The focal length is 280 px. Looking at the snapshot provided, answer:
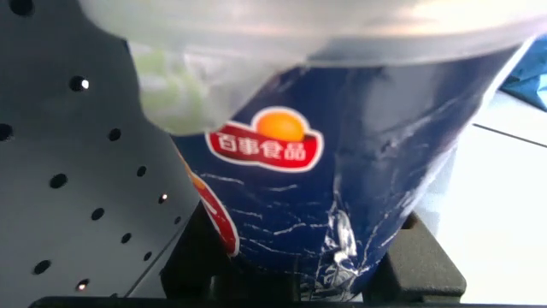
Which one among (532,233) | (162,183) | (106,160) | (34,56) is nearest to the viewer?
(34,56)

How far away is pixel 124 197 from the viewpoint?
0.126 metres

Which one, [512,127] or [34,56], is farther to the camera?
[512,127]

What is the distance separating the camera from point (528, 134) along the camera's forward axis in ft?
0.966

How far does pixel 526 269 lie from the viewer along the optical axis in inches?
8.04

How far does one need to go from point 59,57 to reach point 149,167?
60 millimetres

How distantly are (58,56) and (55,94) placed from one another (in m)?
0.012

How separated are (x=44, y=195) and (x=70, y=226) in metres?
0.019

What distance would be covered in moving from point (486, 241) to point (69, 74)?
280mm

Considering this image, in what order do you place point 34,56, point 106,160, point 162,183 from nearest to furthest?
point 34,56, point 106,160, point 162,183

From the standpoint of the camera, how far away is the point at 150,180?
0.137m

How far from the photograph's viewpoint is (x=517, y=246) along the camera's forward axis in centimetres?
21.5

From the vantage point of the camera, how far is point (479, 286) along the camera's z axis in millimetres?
197

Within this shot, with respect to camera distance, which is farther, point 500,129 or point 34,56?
point 500,129

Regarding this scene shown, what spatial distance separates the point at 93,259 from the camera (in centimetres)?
12.5

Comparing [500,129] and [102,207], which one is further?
[500,129]

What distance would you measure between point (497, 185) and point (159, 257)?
0.286 m

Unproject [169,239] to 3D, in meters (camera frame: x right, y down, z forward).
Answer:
(-0.062, 0.049, 0.170)

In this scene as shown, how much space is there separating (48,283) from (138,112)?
0.247 ft

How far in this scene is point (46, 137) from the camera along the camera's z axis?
89 mm

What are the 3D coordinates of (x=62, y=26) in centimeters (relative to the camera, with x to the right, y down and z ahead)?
(-6.1, -3.8, 8.1)

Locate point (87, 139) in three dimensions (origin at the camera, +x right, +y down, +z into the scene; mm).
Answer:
(-67, -7, 101)

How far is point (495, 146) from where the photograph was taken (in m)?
0.285
